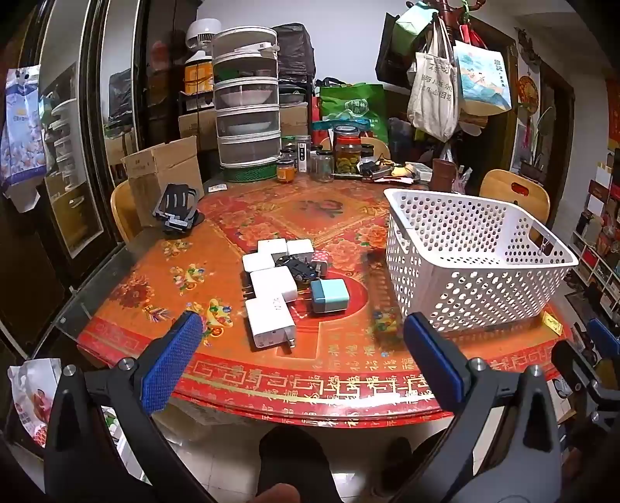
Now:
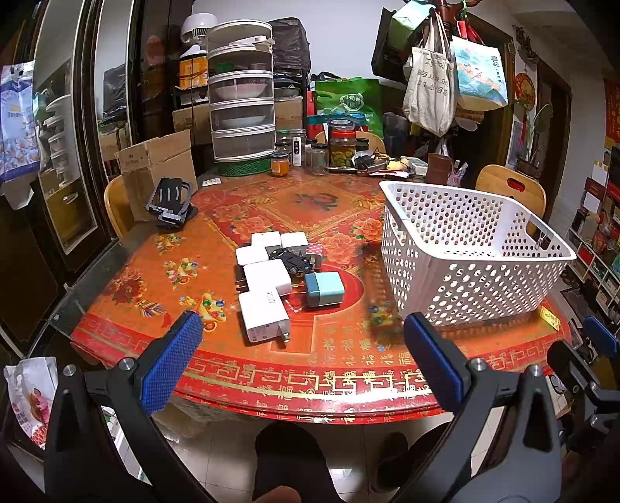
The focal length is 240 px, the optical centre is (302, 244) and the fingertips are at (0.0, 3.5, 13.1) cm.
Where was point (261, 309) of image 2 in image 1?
[267, 315]
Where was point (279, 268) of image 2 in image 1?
[285, 275]
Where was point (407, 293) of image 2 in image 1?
[410, 300]
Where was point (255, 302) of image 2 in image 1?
[262, 308]
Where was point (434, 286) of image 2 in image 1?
[436, 293]
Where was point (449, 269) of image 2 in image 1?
[452, 277]
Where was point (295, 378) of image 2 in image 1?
[300, 383]
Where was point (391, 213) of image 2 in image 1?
[396, 221]
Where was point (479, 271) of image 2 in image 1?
[482, 278]
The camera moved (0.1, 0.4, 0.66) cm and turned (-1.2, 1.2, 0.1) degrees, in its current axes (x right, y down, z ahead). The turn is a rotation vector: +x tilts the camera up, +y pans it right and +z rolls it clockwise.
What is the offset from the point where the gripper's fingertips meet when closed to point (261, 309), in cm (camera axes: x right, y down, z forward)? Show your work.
Match in image 1: (267, 315)
Lens distortion: small
Corrected for the turn = (267, 315) rotated by (1.2, -1.2, -0.1) degrees = (262, 310)
Disparity in x = 262 − 261 = 1 px, too small to triangulate
Depth ≈ 29.5 cm
Right of the camera ≈ -5.3 cm
Down from the camera ≈ 8.3 cm
From the fingertips = (right, down, depth) − fingertips = (-5.3, 8.3, 29.5) − (0.0, 3.5, 13.1) = (-5.3, 4.8, 16.4) cm
If I closed now, would that point be between the fingertips? no
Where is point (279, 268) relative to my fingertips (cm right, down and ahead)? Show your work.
Match in image 1: (285, 275)
Lens distortion: small
Corrected for the turn = (285, 275) rotated by (1.2, -1.2, -0.1) degrees = (280, 270)
Disparity in y = 270 − 268 = 2 px, too small to triangulate
Depth ≈ 36.4 cm
Right of the camera = (x − centre x) × depth / focal length = (279 − 302) × 36.4 / 240 = -3.5 cm
Down from the camera = (y − centre y) × depth / focal length = (268 − 244) × 36.4 / 240 = 3.6 cm
From the fingertips = (right, down, depth) − fingertips = (-3.5, 3.6, 36.4) − (0.0, 3.5, 13.1) = (-3.5, 0.1, 23.3) cm
If I closed now, would that point be between the fingertips? no
